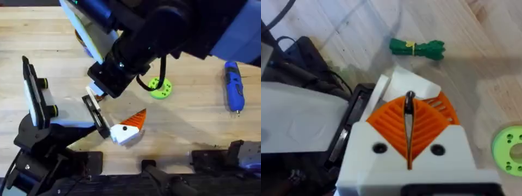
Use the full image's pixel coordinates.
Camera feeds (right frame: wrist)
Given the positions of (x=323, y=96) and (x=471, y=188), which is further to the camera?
(x=323, y=96)

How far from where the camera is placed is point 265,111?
0.151 metres

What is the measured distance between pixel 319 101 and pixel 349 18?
268 mm

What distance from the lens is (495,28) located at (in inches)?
12.87

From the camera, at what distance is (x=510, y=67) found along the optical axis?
1.084ft

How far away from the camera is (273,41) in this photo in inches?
17.77

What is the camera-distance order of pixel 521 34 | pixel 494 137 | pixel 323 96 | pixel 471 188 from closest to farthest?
1. pixel 471 188
2. pixel 323 96
3. pixel 521 34
4. pixel 494 137

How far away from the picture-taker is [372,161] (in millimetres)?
107

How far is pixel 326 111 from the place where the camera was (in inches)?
7.54

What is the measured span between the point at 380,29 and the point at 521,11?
0.244 meters

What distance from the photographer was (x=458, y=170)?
99 millimetres

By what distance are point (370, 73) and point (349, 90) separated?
0.189ft

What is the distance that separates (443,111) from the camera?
22.1 centimetres

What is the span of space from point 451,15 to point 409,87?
0.209 meters

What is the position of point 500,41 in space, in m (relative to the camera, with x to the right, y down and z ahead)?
(0.187, -0.096, 0.328)

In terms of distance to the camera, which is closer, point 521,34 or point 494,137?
point 521,34

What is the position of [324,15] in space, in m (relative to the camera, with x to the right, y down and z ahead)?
(-0.136, -0.167, 0.412)
